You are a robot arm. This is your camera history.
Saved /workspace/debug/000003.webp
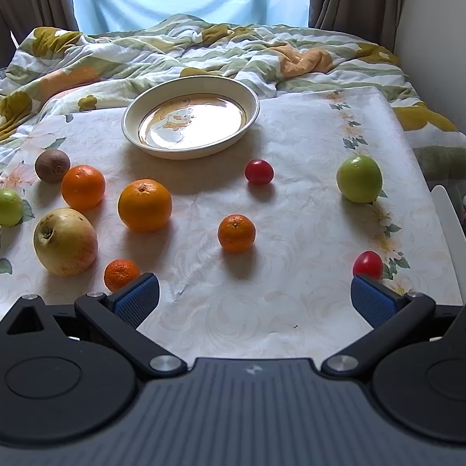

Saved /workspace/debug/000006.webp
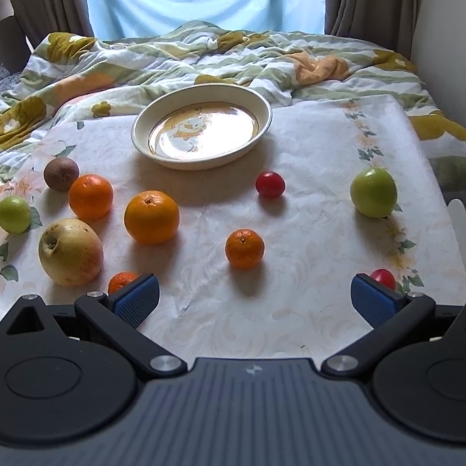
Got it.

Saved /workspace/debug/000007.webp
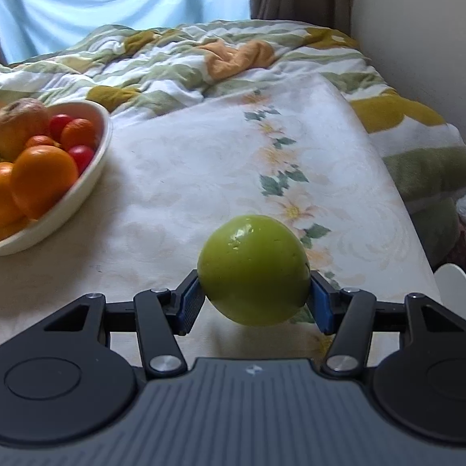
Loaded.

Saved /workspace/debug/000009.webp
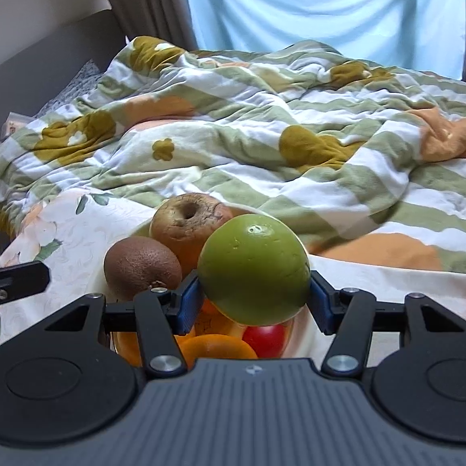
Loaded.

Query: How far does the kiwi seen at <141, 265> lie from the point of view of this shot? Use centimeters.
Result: 17.8 cm.
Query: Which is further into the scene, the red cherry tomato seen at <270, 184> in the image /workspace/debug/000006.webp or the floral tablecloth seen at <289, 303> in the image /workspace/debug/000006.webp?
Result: The red cherry tomato.
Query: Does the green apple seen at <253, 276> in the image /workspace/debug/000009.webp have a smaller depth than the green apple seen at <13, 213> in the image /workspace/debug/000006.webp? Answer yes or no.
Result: Yes.
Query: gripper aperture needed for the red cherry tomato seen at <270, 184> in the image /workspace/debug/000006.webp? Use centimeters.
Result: 3.2 cm.
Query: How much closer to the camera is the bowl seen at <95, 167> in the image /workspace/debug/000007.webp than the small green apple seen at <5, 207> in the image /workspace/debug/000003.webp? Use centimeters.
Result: 8.2 cm.
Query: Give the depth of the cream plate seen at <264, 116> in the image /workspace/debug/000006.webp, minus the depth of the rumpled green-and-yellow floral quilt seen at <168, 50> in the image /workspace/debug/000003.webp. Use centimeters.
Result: -60.2 cm.
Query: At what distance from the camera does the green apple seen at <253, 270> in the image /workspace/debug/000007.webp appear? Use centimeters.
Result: 11.1 cm.
